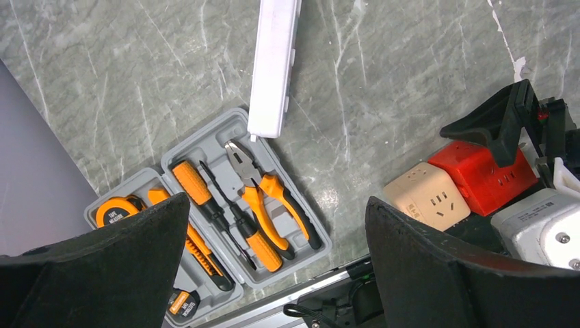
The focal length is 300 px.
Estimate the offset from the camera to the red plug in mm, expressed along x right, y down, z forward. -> 187, 18, 272
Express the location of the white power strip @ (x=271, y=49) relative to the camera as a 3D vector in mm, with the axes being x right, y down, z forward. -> -15, -98, 247
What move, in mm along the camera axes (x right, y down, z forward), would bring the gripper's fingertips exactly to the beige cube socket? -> 135, 9, 136
